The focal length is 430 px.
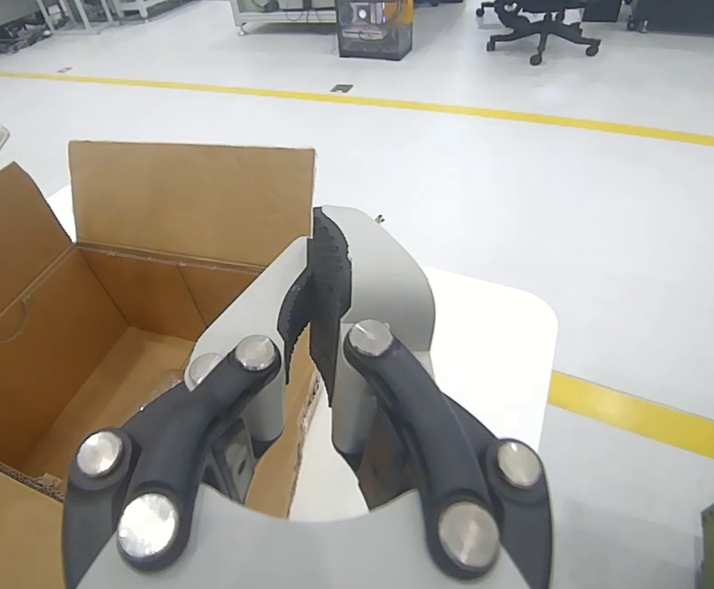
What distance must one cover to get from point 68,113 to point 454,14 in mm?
3007

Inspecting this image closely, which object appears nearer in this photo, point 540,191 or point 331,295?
point 331,295

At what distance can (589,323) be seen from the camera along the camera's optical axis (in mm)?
1282

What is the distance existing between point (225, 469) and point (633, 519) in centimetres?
115.4

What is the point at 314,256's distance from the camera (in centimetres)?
11.9

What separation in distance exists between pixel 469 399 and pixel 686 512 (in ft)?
2.697

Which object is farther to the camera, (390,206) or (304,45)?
(304,45)

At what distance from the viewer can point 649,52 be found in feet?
8.195

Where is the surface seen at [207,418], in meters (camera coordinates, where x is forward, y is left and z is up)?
(0.076, 0.027, -0.022)

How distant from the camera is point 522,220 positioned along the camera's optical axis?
158.6 centimetres

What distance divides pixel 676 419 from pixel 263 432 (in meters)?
1.302

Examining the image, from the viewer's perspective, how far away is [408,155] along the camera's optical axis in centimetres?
191.7

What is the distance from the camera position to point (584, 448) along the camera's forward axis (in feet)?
3.480

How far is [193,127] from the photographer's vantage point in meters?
2.252

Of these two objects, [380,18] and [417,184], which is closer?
[417,184]

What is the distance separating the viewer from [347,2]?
254.4 centimetres

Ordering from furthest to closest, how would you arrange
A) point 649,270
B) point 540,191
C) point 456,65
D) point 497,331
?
point 456,65
point 540,191
point 649,270
point 497,331

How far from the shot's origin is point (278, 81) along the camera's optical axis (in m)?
2.586

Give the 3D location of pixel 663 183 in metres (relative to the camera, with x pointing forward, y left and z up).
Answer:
(1.670, -1.195, 0.428)

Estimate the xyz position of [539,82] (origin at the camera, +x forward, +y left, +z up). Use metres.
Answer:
(2.313, -1.019, 1.182)

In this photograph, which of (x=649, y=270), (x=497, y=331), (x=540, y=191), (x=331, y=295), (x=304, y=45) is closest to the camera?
(x=331, y=295)

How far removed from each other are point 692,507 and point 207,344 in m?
1.233

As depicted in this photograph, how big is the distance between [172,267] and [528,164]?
68.13 inches
